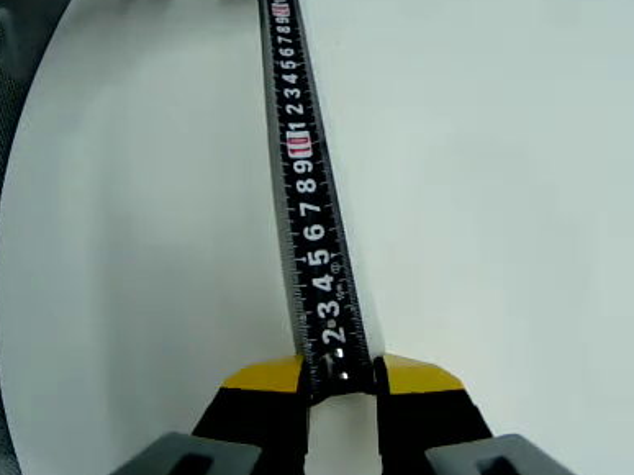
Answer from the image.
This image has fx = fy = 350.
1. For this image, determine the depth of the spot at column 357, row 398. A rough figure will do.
13 centimetres.
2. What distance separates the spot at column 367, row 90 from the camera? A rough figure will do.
17 centimetres.
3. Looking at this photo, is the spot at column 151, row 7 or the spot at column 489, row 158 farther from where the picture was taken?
The spot at column 151, row 7.
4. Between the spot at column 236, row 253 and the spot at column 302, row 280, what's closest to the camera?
The spot at column 302, row 280.
